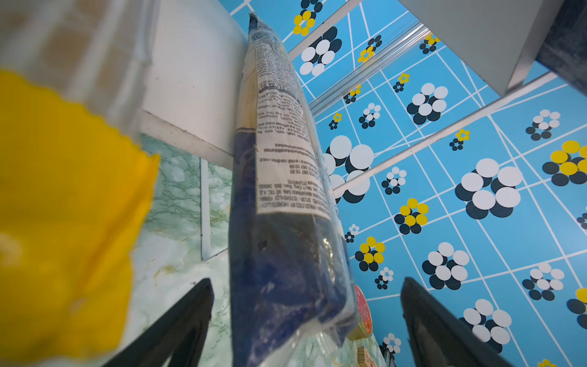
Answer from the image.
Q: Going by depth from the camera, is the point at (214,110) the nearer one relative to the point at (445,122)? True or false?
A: true
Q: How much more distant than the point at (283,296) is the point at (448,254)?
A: 48.3 centimetres
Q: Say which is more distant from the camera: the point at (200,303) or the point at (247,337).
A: the point at (200,303)
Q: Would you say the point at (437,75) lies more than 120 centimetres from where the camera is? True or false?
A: false
